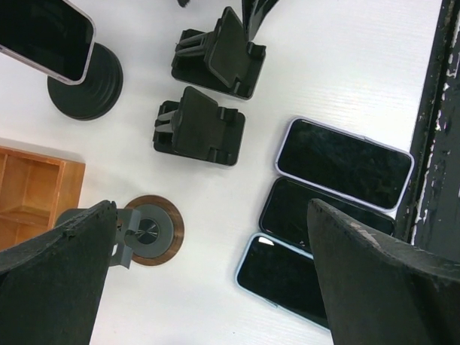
To reach the smaller black stand @ (197, 126), does the phone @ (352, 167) need to go left or right, judging by the image? Format: JSON Answer: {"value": "left"}
What horizontal direction in the frame should the small black stand @ (84, 100) be shifted so that it lines up with the gripper? Format: JSON Answer: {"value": "right"}
As seen in the frame, should the phone be carried up or down to reach the small black stand @ (84, 100)? Format: JSON Answer: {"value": "up"}
